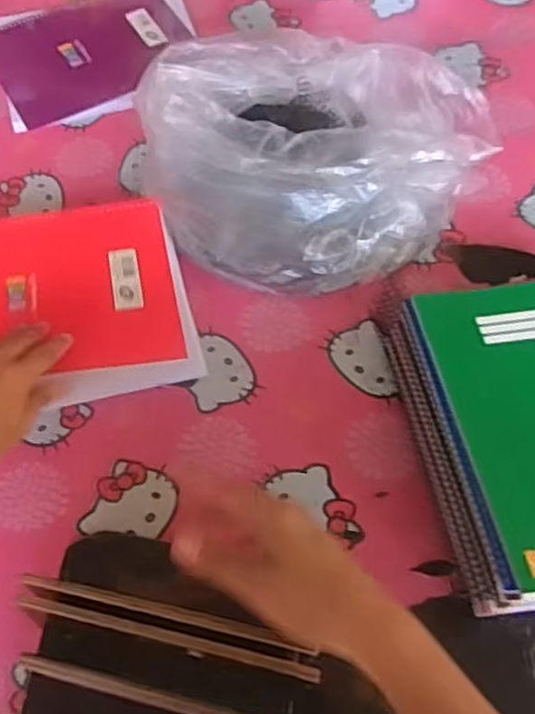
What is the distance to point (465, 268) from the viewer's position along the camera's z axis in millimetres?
773

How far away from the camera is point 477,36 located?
965mm

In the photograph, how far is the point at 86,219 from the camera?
71.0cm

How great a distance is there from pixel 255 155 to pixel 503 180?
327mm

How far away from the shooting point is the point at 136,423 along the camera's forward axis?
642 millimetres

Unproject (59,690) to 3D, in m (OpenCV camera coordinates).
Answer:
(-0.164, 0.263, 0.528)

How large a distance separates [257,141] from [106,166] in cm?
22.8

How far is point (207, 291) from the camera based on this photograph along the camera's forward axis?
2.373 ft

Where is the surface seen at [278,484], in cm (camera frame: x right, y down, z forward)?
(0.5, 11.3, 63.1)

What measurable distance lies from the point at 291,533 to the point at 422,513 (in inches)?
9.61

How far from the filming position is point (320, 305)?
730 millimetres

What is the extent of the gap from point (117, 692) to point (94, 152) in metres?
0.58

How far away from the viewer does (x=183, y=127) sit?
63.6 cm

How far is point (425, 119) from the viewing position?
71.4cm

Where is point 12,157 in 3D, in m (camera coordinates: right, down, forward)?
(-0.304, -0.237, 0.790)

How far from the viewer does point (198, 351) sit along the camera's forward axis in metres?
0.68

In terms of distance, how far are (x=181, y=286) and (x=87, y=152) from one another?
0.769ft

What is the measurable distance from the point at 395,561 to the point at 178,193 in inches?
15.25
